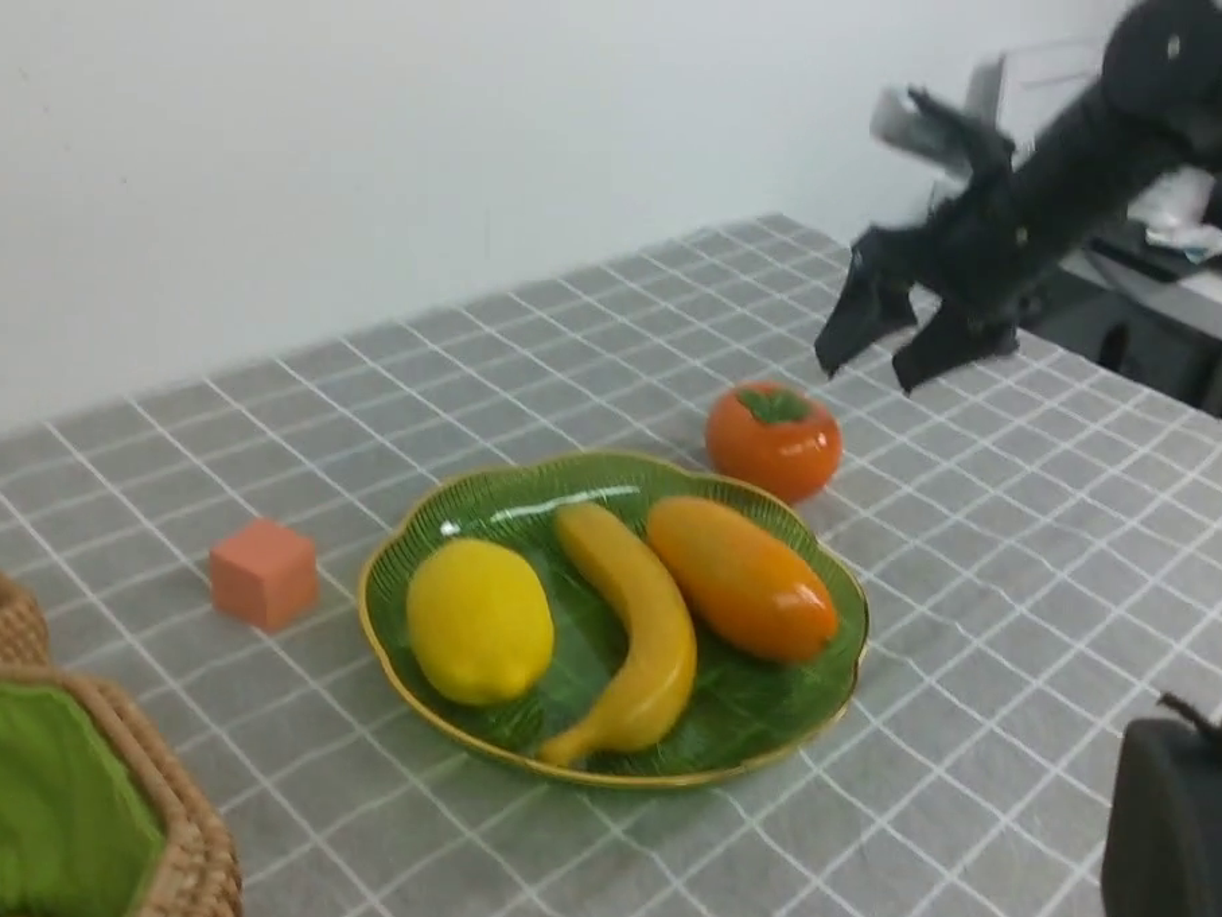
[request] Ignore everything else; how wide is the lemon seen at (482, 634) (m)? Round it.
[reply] Just about 0.06 metres.
